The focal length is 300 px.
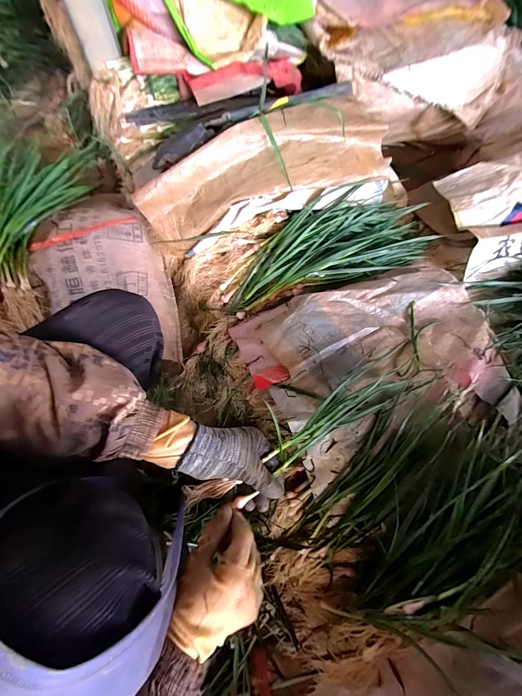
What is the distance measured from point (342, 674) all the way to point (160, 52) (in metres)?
1.216

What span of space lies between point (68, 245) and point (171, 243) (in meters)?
0.209

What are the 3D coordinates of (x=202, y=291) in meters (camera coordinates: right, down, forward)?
(-0.140, -0.133, 0.703)

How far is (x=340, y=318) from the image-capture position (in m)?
0.586

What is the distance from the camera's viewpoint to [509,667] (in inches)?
14.35

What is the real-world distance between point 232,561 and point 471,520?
1.143 ft

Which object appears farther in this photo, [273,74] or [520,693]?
[273,74]

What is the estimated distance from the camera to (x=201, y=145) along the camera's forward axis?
0.579 metres

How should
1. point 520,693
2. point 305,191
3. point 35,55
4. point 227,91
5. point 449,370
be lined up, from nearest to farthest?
point 520,693
point 449,370
point 305,191
point 227,91
point 35,55

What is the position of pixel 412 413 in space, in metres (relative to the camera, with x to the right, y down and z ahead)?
(0.257, 0.111, 0.504)

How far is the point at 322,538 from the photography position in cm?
45.7

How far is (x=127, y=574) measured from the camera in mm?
176

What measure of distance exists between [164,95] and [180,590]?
1003 mm

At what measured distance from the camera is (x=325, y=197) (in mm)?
675

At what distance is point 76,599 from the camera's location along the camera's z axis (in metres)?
0.150

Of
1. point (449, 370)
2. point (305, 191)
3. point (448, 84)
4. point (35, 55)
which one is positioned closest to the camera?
point (449, 370)

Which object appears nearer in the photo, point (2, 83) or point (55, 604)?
point (55, 604)

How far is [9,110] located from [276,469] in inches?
58.28

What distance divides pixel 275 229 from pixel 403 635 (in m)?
0.728

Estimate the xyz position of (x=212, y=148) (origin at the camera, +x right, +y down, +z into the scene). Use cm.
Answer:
(-9.5, -39.2, 58.3)

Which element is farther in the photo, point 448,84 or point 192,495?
point 448,84

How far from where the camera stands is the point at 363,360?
53.6 cm

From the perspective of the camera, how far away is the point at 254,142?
0.598 m
